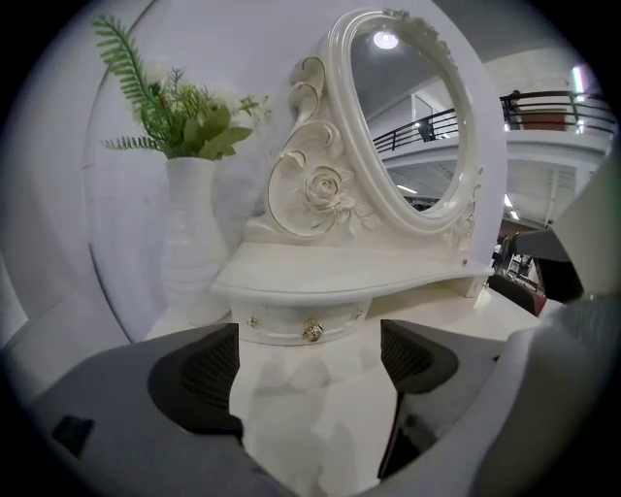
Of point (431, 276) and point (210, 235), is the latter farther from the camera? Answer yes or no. no
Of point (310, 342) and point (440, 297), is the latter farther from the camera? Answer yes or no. yes
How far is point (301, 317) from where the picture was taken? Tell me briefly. Close to 5.8 inches.
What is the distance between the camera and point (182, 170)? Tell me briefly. 4.2 inches, roughly.
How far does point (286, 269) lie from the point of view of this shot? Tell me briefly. Maybe 6.4 inches.
